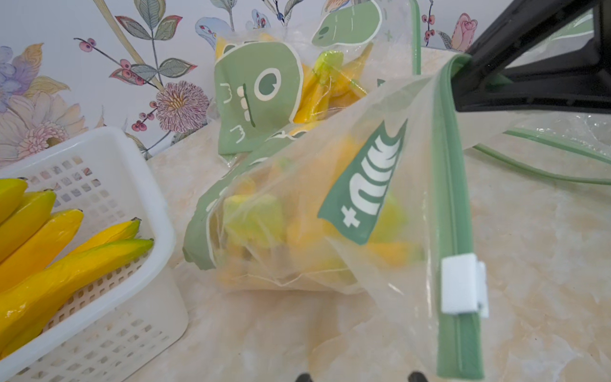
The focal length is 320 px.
Prompt: What's the z-distance of pixel column 132, row 98 from the camera (cm)? Leave out the unit.
Response: 55.7

Prompt: Estimate the true distance between pixel column 132, row 98 and pixel column 203, row 16. In cm, please. Leave out the unit.
Response: 16.9

Prompt: If you measured from the camera, would pixel column 605, row 68 or pixel column 162, row 78 be closer?
Response: pixel column 605, row 68

Prompt: How far away does pixel column 559, row 57 sit from the point where this was shot (cm)? Leave out the unit.
Response: 12.7

Prompt: I need to know: is pixel column 445, row 260 over 15 cm from the camera? Return a boolean.
Response: False

